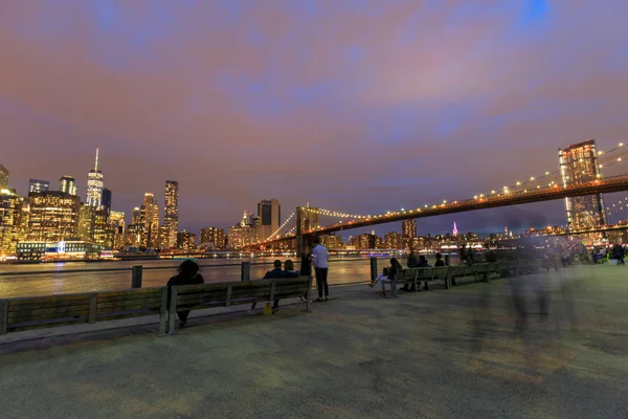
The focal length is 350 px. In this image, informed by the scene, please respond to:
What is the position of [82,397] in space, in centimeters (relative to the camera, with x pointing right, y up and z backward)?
(-215, -174, -325)

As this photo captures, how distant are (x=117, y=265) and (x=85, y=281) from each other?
67.0 metres

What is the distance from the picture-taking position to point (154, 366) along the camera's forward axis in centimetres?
410

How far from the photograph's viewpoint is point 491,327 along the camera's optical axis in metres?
5.96

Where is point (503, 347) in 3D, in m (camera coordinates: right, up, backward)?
(2.61, -1.89, -4.81)

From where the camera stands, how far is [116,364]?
4.16 meters

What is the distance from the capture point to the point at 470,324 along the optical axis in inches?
245

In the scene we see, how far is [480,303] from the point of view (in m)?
8.48

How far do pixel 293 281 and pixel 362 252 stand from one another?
63.9 meters

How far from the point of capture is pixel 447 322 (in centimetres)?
639

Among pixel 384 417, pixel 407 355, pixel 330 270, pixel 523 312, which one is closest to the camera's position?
pixel 384 417

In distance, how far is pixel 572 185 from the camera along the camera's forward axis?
49.2 meters

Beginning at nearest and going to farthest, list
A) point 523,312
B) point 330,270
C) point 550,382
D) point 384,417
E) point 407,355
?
point 384,417 → point 550,382 → point 407,355 → point 523,312 → point 330,270

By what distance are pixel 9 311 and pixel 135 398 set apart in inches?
94.7

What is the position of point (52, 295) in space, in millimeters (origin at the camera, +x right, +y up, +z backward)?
(-3430, -1134, -4605)

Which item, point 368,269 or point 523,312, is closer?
point 523,312

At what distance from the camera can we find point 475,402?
312cm

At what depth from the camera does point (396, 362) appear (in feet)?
13.7

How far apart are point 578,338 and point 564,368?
1623 mm

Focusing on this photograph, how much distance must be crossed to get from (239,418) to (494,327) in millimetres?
4826

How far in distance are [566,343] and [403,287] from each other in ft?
21.7
